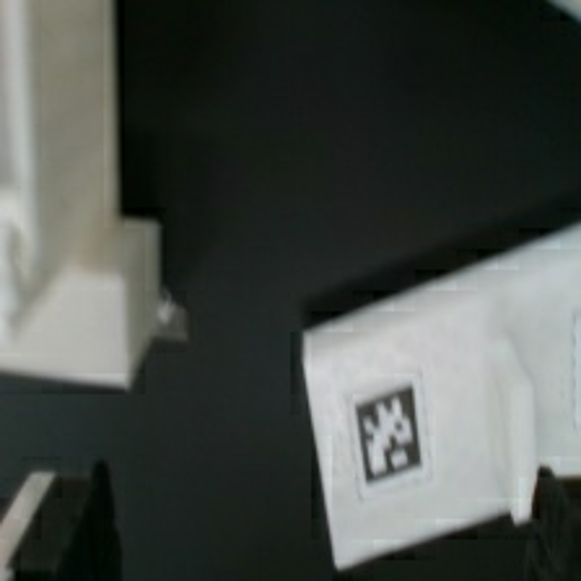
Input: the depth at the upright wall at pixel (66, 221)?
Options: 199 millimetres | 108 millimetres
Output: 108 millimetres
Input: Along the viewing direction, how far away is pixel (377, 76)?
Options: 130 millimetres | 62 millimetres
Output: 130 millimetres
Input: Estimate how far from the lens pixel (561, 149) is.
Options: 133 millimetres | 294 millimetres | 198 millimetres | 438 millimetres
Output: 133 millimetres
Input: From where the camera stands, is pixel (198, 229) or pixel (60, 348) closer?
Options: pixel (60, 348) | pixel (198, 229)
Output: pixel (60, 348)
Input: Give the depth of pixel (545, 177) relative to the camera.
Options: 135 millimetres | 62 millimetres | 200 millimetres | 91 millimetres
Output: 135 millimetres
